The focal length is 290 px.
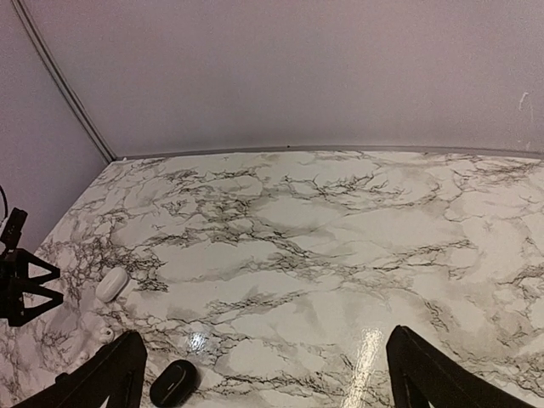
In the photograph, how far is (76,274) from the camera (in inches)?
19.45

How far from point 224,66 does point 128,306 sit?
440mm

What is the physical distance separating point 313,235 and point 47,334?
1.653ft

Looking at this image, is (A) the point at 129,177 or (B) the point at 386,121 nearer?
(B) the point at 386,121

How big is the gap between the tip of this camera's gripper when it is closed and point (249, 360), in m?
0.22

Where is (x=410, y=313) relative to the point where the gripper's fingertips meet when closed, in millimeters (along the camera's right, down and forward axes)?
(149, 62, 168)

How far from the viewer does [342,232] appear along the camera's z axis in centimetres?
36.9

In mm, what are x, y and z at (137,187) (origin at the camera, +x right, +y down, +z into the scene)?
(-303, -35, 652)

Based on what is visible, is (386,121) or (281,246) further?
(386,121)

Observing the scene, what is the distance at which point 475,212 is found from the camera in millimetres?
311

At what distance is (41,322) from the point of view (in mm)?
424

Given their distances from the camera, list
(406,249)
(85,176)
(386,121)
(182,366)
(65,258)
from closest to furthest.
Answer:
1. (182,366)
2. (406,249)
3. (386,121)
4. (65,258)
5. (85,176)

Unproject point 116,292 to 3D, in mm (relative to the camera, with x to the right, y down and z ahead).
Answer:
(-240, 146, 417)

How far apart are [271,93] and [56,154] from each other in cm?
69.5

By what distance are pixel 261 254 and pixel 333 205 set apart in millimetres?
123

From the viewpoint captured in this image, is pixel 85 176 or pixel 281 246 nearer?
pixel 281 246

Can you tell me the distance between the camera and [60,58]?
0.65 meters

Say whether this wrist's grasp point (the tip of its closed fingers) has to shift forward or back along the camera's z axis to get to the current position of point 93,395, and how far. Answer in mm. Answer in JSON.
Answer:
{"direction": "back", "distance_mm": 29}

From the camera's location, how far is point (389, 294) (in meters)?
0.28

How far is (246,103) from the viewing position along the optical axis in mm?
542

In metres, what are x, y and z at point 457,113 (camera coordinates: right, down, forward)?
(0.304, -0.140, 0.379)

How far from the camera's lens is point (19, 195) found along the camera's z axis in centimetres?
64.0

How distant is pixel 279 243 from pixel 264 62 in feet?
0.99

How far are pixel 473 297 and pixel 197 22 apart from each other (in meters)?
0.58

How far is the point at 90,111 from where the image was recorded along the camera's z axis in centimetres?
77.2

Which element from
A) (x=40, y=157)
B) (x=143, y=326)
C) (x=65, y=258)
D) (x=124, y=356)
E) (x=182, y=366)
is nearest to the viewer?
(x=124, y=356)

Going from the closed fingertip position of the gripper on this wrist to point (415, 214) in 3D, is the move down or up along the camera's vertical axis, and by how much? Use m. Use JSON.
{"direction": "up", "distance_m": 0.036}
